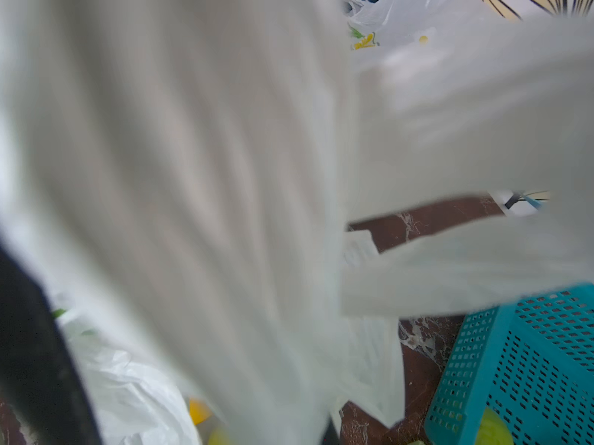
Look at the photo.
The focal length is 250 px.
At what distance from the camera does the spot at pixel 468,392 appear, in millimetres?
238 mm
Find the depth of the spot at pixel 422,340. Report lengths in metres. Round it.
0.35 m
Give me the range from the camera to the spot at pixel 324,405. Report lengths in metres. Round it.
0.07 m
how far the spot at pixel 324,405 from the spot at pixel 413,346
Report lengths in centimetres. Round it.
33 cm
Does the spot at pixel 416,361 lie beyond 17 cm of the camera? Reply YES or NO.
YES
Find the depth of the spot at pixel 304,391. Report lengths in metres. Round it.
0.07 m
